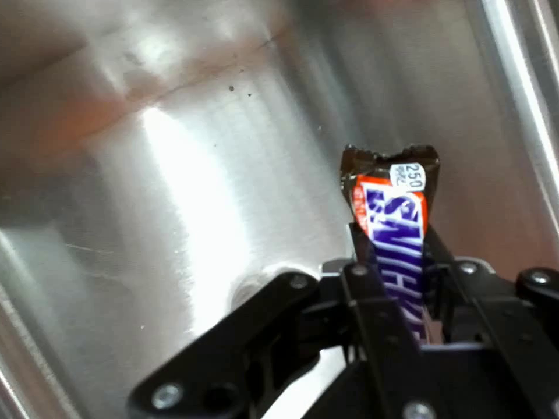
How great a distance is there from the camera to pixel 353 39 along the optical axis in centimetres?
22.1

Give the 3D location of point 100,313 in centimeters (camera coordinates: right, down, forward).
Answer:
(-11.7, 6.9, 29.1)

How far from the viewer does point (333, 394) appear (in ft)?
0.278

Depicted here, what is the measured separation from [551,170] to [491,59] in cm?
6.6

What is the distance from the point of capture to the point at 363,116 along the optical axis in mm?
229

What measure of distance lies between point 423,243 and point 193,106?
0.157 m

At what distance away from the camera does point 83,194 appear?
0.273 m

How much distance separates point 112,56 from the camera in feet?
0.810

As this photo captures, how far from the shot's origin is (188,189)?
259 mm

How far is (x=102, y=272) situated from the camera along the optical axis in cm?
28.4

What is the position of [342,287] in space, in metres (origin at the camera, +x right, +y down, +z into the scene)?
(0.019, 0.023, 0.126)

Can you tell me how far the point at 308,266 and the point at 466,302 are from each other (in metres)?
0.157

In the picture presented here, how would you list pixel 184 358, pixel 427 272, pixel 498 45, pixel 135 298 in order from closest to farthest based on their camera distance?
pixel 184 358
pixel 427 272
pixel 498 45
pixel 135 298

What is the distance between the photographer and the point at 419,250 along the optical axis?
14.5cm

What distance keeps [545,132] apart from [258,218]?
161mm

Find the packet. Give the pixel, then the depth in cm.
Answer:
(396,233), 14.7 cm

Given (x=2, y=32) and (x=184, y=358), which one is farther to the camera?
(x=2, y=32)

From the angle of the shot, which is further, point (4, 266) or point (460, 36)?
point (4, 266)
